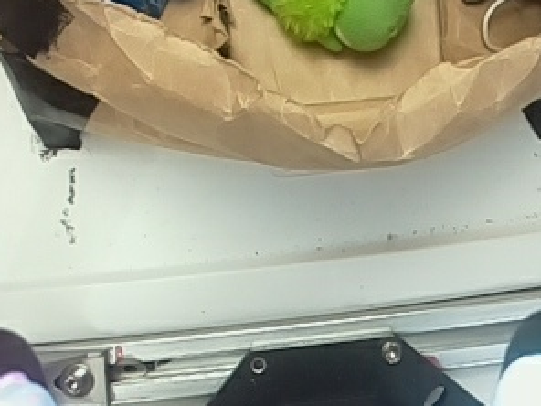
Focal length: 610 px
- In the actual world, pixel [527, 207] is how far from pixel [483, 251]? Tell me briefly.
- It's about 3.0 cm.
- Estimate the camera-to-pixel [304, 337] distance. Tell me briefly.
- Roughly 28.8 cm from the viewpoint.
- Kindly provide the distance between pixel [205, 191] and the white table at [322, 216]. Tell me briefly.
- Around 5.7 cm, point to point.
